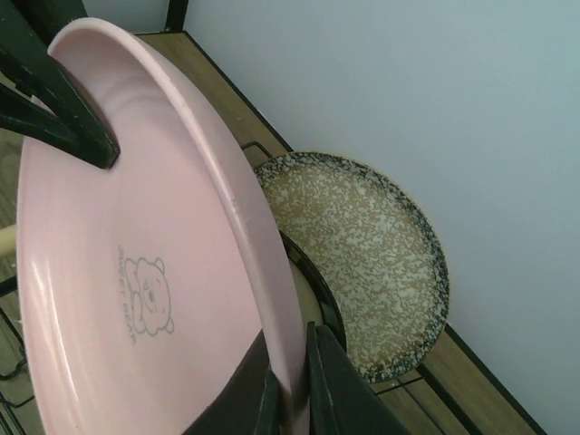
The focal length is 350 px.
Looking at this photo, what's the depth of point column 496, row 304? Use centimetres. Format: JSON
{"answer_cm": 59}
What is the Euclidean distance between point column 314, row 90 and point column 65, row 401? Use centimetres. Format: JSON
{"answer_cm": 60}
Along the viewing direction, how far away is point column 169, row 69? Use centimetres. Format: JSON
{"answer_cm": 8}
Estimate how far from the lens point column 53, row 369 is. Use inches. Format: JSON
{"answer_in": 7}
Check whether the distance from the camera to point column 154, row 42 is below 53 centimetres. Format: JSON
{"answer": false}
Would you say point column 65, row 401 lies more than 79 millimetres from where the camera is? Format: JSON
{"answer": true}
